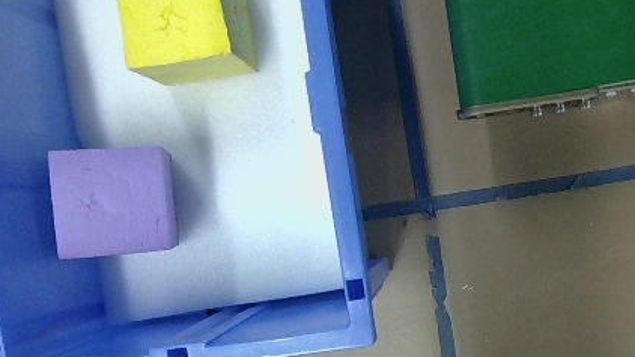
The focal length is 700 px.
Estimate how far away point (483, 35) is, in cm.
40.3
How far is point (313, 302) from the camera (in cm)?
45.4
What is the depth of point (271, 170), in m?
0.453
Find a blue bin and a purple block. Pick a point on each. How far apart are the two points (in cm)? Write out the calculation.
Blue bin: pixel (0, 80), depth: about 38.6 cm
Purple block: pixel (110, 193), depth: about 39.3 cm
Offset in the image plane: about 8.5 cm
Depth offset = 39.3 - 38.6 = 0.7 cm
Straight-line distance = sqrt(offset in the image plane^2 + depth offset^2) = sqrt(8.5^2 + 0.7^2) = 8.5 cm
